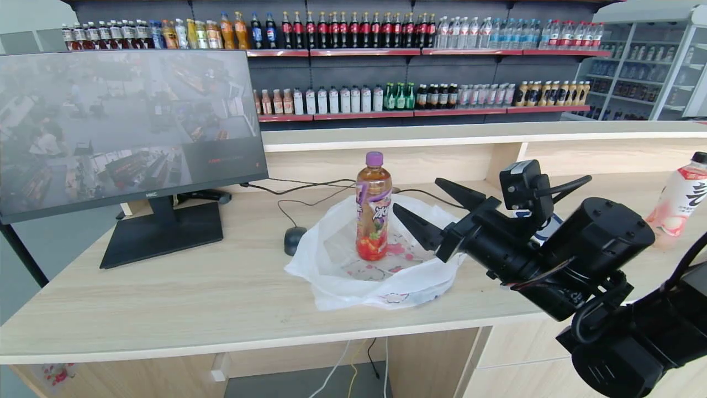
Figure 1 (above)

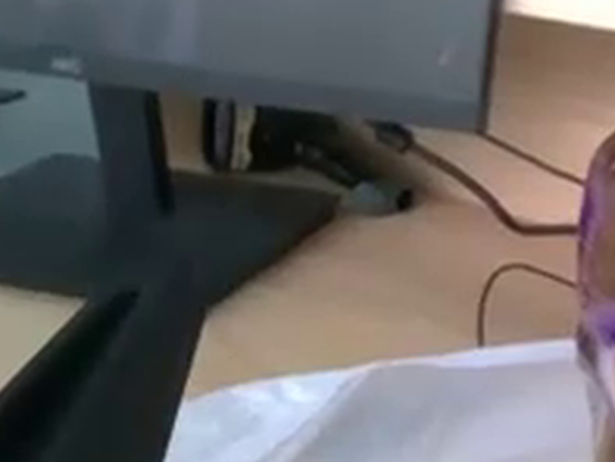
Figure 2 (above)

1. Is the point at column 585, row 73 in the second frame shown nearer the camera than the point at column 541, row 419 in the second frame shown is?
No
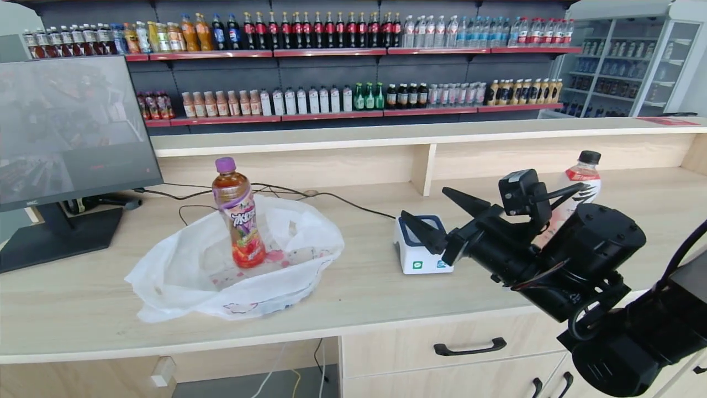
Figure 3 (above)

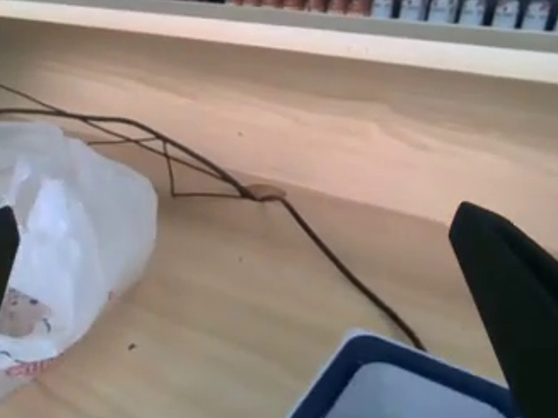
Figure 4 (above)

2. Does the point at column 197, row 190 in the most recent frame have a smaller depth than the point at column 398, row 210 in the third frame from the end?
Yes
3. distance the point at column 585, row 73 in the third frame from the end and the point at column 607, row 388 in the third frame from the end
0.410 metres
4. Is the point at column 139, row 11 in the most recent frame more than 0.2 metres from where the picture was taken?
Yes
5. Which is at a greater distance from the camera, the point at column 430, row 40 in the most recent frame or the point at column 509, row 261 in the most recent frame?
The point at column 430, row 40 in the most recent frame
